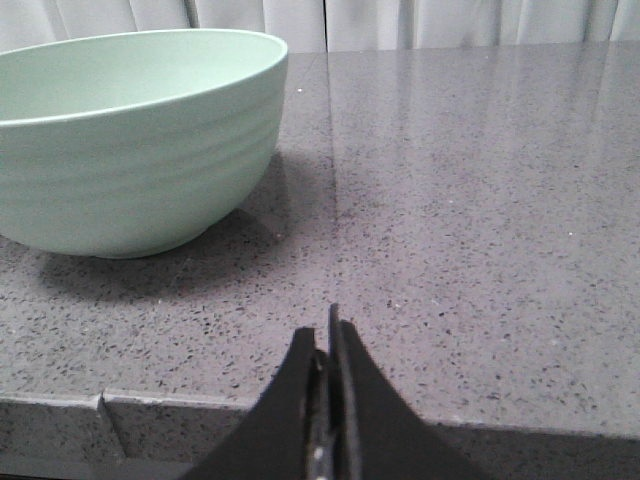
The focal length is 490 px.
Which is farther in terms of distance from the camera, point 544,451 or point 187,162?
point 187,162

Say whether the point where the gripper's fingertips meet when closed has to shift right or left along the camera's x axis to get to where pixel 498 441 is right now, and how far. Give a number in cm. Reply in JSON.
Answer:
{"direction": "right", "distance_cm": 6.1}

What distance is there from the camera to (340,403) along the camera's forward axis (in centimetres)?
8.6

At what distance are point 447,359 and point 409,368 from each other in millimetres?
16

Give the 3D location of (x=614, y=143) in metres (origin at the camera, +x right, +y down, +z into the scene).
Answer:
(0.223, -0.064, 0.373)

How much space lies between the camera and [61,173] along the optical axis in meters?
0.20

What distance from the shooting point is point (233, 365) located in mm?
204

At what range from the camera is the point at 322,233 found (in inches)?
11.37

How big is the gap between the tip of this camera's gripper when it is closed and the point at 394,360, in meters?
0.09

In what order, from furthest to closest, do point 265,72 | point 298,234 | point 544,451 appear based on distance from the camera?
point 298,234 → point 265,72 → point 544,451

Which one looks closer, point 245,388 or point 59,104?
point 245,388

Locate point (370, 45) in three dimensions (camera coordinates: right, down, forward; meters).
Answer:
(0.078, -0.267, 0.722)

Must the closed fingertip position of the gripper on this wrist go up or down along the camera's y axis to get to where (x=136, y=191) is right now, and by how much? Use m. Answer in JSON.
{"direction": "up", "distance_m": 0.048}

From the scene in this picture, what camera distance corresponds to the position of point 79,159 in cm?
19.3

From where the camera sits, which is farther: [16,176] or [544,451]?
[16,176]

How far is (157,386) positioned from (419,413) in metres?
0.10

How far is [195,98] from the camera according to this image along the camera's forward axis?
0.654ft

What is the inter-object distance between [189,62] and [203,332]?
0.695 feet

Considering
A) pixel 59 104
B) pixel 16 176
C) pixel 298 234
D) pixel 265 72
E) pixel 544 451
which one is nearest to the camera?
pixel 544 451

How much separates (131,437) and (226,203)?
0.375ft

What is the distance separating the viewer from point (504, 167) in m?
0.35

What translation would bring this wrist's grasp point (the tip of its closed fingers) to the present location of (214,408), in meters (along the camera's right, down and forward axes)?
(-0.042, 0.037, 0.073)

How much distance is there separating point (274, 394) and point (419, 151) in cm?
32.7

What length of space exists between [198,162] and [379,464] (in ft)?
0.58

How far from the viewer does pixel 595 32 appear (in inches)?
26.51

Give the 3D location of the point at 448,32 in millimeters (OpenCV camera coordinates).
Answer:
(183, -274, 692)

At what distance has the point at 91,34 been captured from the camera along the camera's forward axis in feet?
2.51
